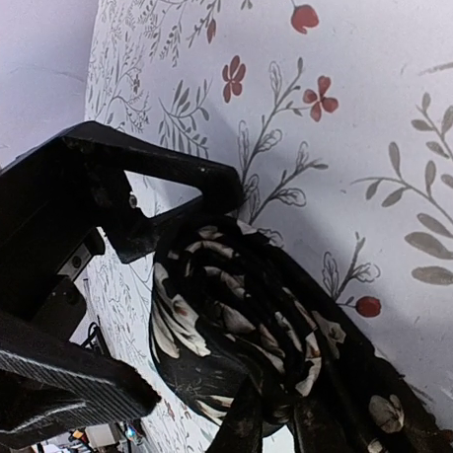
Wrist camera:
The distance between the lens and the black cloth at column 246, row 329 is 8cm.
